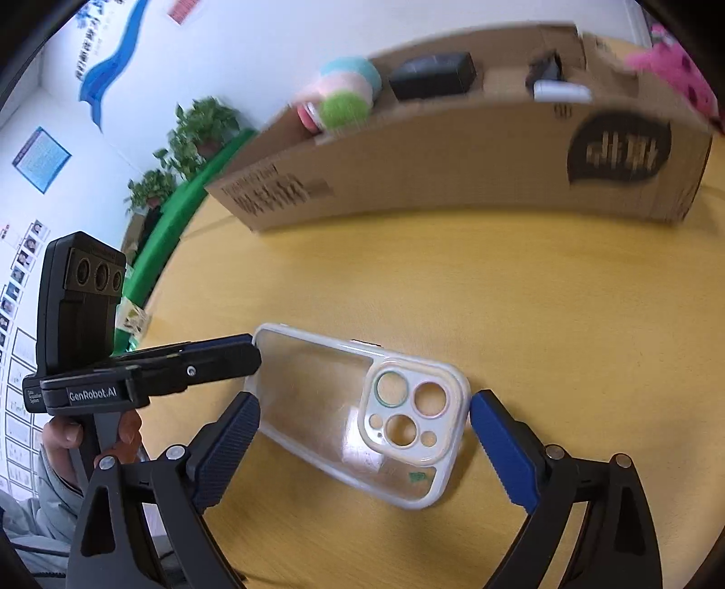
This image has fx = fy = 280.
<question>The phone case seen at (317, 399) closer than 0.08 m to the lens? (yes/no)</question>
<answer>no</answer>
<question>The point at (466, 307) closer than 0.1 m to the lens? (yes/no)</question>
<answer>no</answer>
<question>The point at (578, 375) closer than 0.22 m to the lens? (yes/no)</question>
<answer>yes</answer>
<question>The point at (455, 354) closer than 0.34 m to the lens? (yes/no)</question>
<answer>yes</answer>
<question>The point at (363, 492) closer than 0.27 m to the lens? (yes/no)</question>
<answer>yes</answer>
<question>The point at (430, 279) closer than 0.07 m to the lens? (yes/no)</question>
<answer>no</answer>
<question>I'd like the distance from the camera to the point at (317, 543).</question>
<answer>The point at (317, 543) sits about 0.128 m away.</answer>
